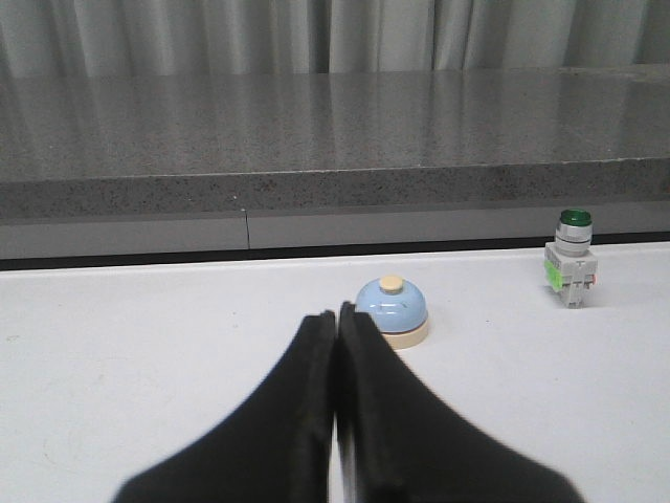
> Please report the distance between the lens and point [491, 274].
Looks like 19.9 in.
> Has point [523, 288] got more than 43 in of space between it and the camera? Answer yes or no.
No
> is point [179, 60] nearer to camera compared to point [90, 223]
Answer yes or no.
No
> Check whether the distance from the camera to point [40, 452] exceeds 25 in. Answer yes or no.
No
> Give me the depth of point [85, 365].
Maybe 15.5 in.
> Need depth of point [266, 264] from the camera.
I'd say 20.9 in.
